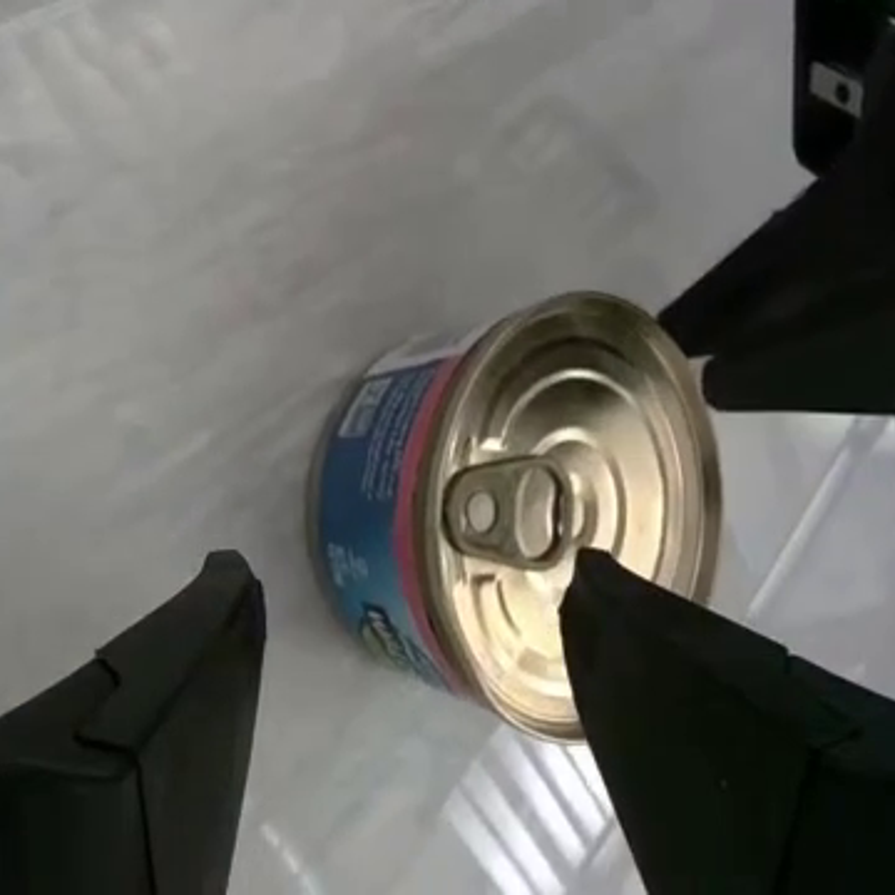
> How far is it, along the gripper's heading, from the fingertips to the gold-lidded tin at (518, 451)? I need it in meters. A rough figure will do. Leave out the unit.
0.04
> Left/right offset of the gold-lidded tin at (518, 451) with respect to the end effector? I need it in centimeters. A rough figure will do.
right 2
